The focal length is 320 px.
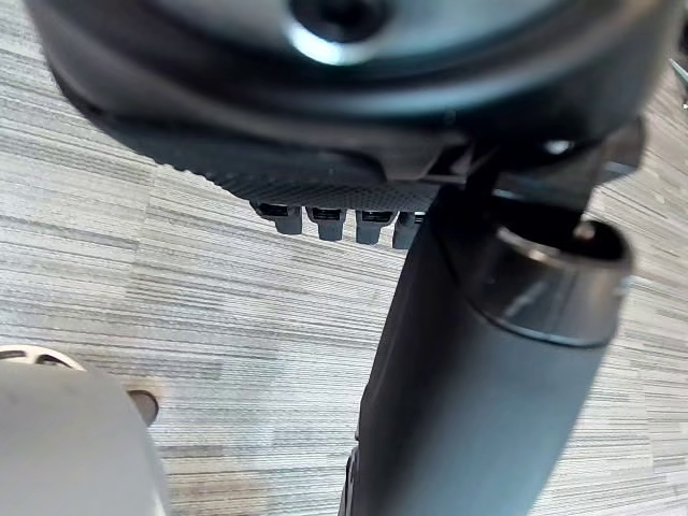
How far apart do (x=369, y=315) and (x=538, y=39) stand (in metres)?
0.648

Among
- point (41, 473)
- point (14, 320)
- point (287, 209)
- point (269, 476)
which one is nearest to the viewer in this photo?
point (287, 209)

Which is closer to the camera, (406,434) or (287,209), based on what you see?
(406,434)

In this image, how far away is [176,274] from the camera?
54.1 centimetres

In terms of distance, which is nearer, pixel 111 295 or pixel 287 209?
pixel 287 209

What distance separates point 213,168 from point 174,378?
0.564 metres

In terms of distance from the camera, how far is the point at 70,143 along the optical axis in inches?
20.01

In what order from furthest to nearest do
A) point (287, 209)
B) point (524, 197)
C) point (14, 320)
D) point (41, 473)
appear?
point (14, 320), point (41, 473), point (287, 209), point (524, 197)

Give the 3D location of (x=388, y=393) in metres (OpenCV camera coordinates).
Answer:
(0.006, 0.024, 0.065)

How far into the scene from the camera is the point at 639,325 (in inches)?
42.76

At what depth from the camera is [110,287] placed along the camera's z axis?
1.648ft

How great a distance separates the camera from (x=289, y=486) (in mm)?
564

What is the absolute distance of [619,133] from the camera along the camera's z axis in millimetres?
47

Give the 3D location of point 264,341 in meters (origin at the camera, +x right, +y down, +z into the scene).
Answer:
(-0.168, 0.119, 0.584)

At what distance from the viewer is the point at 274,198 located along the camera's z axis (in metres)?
0.080

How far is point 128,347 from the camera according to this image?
501mm

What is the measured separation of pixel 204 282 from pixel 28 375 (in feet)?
1.326

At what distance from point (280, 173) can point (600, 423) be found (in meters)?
1.192

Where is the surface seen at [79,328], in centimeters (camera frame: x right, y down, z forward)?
(-41.9, 7.8, 48.0)

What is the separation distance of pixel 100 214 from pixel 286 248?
0.299 metres

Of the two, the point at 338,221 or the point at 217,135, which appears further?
the point at 338,221

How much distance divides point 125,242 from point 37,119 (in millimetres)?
235

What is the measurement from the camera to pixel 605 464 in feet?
2.915
